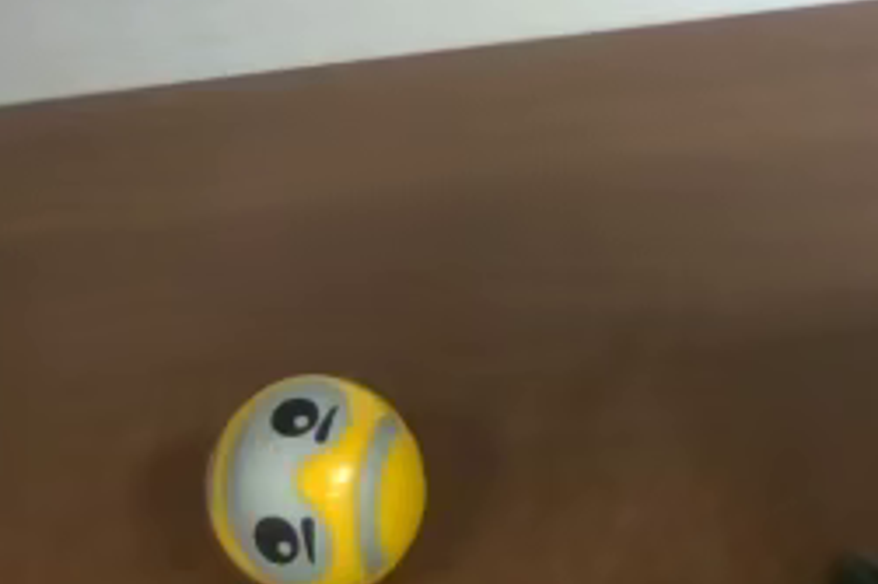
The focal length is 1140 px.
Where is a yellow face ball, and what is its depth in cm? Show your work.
Location: (320, 459)
Endpoints: (213, 453), (419, 521)
Apparent size = √((419 - 213)² + (521 - 453)²) = 217 px
Physical size ≈ 5.6 cm
Distance = focal length × physical size / apparent size = 1140 × 5.6 / 217 = 29.4 cm
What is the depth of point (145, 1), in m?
0.622
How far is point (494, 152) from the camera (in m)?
0.523
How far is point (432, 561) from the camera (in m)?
0.319
